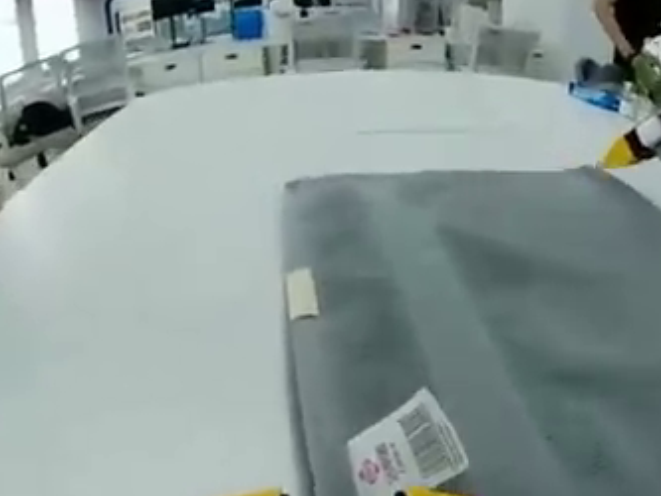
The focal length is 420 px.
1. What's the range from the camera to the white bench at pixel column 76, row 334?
22.5 cm
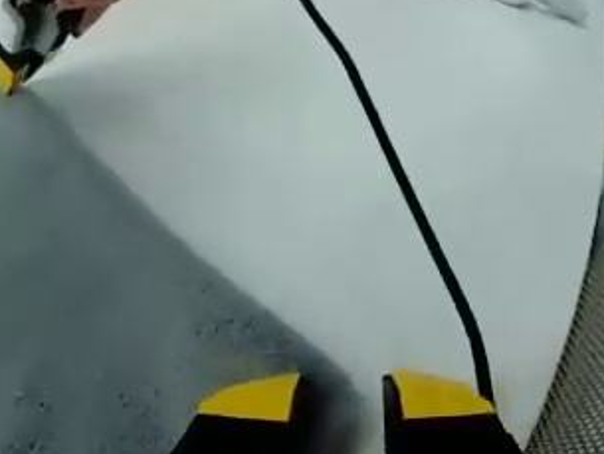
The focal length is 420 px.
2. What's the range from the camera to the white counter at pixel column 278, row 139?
23.4 cm
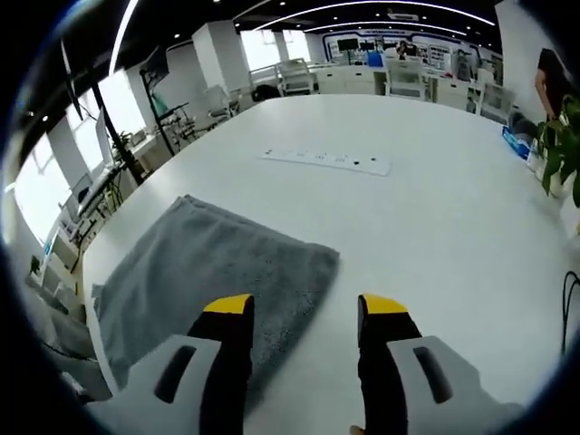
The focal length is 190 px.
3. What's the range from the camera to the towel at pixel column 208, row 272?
21.7 cm
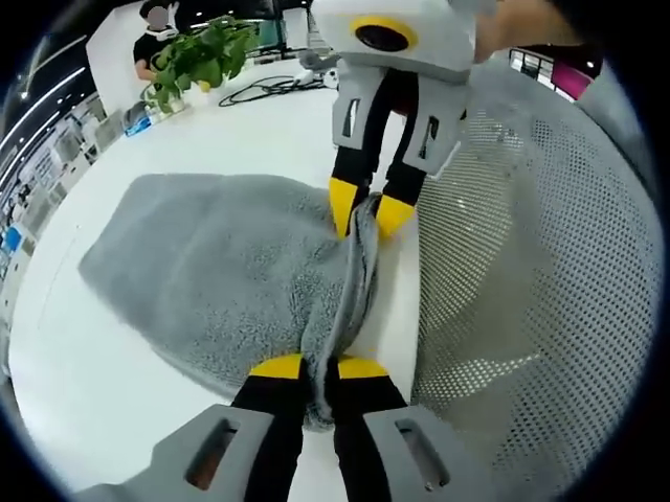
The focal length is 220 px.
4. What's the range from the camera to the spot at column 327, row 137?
28.1 cm
